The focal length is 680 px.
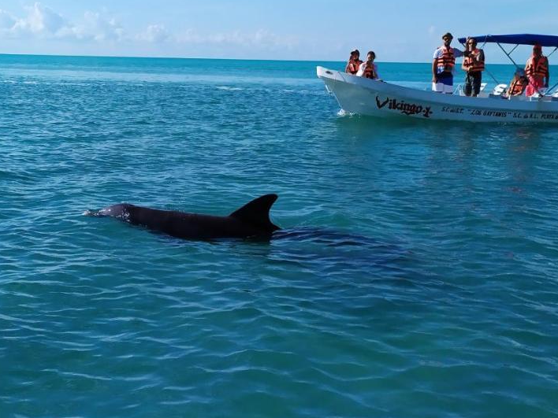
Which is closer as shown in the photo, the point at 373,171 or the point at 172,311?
the point at 172,311

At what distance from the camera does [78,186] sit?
1790cm

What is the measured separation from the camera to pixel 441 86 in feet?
116

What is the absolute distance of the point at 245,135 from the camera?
30.8 m

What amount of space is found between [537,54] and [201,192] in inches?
948

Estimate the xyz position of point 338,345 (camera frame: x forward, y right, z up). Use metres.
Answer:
(8.67, 0.73, -1.72)

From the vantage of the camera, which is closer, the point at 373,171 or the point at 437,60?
the point at 373,171

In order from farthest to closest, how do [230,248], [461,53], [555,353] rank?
[461,53]
[230,248]
[555,353]

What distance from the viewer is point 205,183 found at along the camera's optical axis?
18.8 metres

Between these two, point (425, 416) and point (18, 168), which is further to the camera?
point (18, 168)

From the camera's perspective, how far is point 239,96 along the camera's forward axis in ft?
207

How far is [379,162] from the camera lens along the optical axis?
2356 centimetres

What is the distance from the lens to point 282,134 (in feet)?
105

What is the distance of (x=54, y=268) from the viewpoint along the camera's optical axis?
11.1 metres

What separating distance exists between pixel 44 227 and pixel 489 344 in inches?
350

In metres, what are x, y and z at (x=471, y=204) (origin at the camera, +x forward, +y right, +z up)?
(17.36, 4.70, 0.13)

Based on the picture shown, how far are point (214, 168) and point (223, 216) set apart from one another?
319 inches

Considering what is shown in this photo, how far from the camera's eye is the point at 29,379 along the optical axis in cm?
738

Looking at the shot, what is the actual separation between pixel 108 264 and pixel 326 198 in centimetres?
738

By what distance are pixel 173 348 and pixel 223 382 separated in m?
1.02

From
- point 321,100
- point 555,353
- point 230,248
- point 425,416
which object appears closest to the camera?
point 425,416

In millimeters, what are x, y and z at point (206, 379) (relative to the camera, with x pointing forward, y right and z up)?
(7661, -830, -1935)

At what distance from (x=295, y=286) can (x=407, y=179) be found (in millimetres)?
10612
